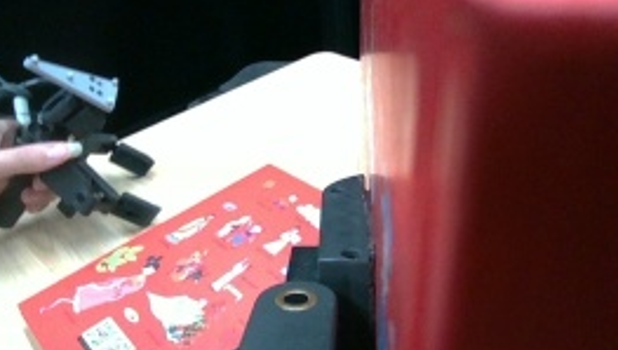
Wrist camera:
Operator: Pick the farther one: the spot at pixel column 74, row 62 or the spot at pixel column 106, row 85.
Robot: spot at pixel column 74, row 62
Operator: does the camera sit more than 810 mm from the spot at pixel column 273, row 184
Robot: Nope
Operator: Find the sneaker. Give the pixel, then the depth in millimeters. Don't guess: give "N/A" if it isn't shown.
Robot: N/A
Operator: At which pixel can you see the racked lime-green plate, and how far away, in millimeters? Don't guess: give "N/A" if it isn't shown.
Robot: N/A
